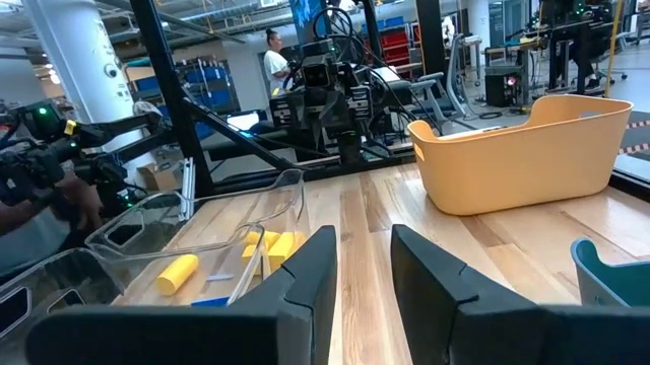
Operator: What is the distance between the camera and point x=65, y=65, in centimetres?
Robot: 272.1cm.
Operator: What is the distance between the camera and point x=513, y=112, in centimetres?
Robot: 450.0cm.
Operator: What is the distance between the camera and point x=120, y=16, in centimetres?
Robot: 444.6cm.
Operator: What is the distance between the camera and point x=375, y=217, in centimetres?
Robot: 52.9cm.
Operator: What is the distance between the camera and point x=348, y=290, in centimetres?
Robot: 36.8cm.
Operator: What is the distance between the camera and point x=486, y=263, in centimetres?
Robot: 36.6cm.
